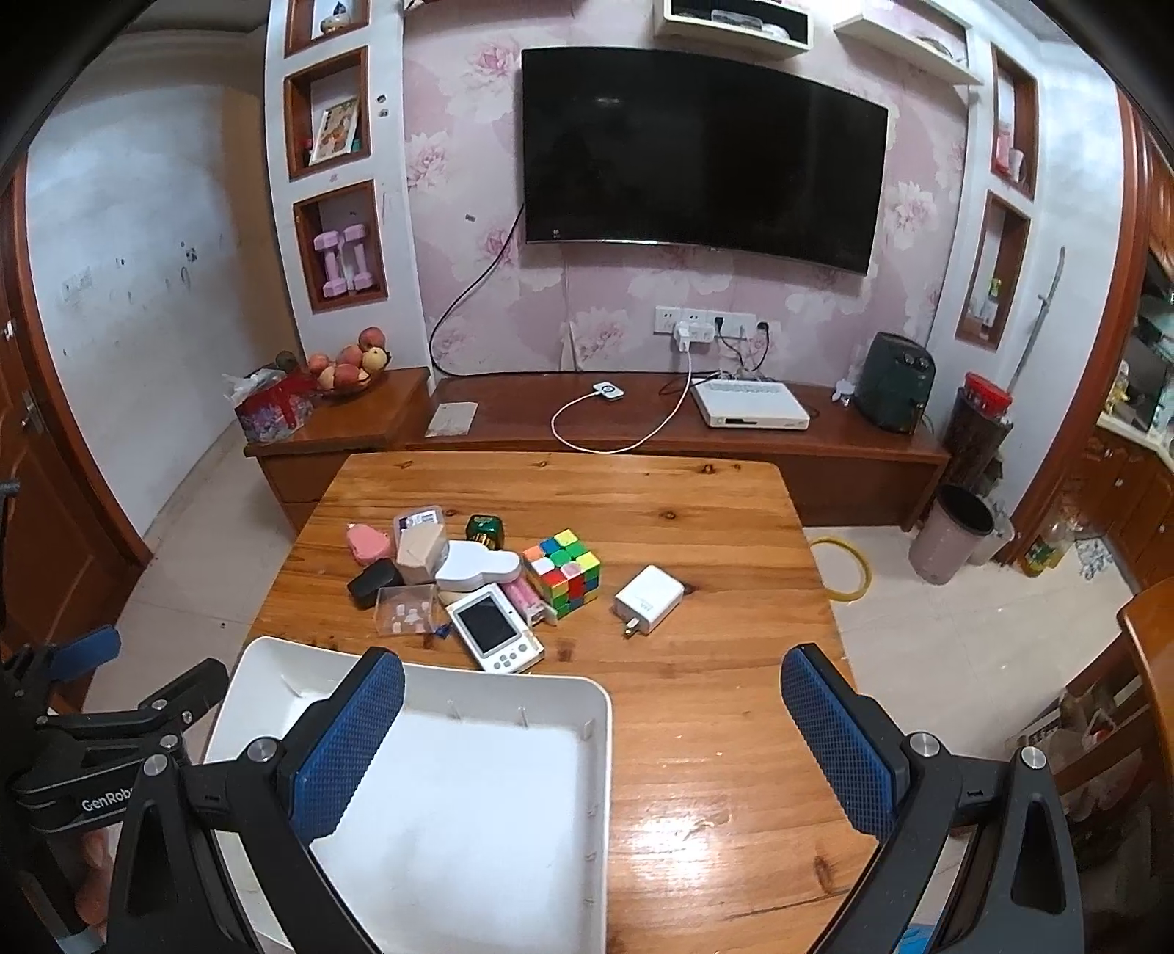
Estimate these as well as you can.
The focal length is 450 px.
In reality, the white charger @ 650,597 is 62 mm wide.
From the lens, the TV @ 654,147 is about 893 mm away.
